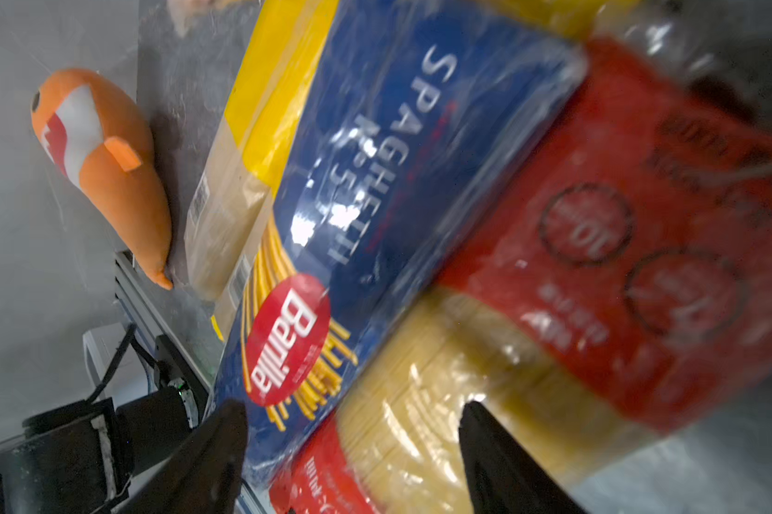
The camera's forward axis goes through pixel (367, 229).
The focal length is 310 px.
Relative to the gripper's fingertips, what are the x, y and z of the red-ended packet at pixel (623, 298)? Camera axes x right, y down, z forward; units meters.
(0.070, -0.035, -0.015)
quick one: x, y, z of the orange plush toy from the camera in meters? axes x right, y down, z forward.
(-0.254, -0.098, 0.304)
